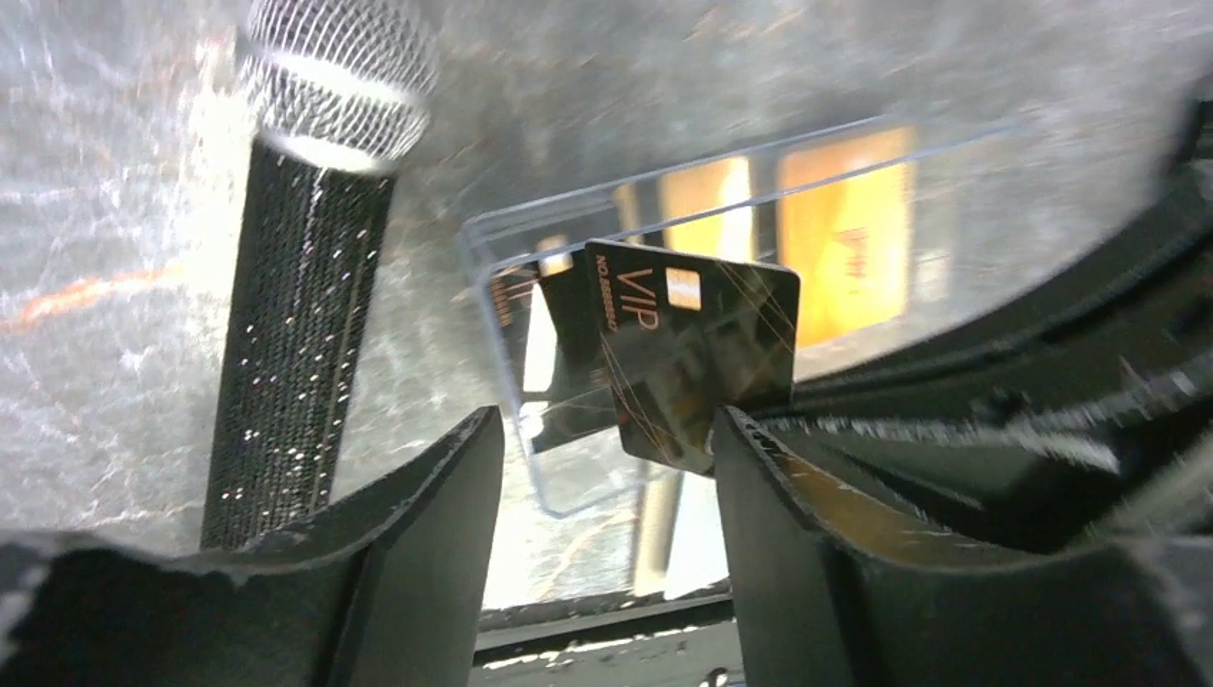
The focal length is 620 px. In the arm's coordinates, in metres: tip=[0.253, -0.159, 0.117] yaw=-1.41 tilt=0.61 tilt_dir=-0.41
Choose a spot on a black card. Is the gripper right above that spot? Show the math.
Black card: pixel (694, 344)
Spot straight below the gripper: (529, 321)
Error right in the picture ≈ 0.030 m
Error up in the picture ≈ 0.010 m (measured in the arm's xy plane; from this camera angle, the point appears below the landing spot)
Picture right, in the arm's axes = (cos(yaw), sin(yaw)) = (cos(-1.41), sin(-1.41)) = (0.160, -0.987)
Picture up, in the arm's axes = (-sin(yaw), cos(yaw)) = (0.987, 0.160)
Move = error right · picture right + error up · picture up = 0.030 · (0.160, -0.987) + 0.010 · (0.987, 0.160) = (0.015, -0.028) m
Target = tip + move = (0.253, -0.159) + (0.015, -0.028) = (0.268, -0.187) m
Length of the move = √(0.015² + (-0.028)²) = 0.032 m
Lined up (within 0.02 m)? 0.032 ≥ 0.02, so no
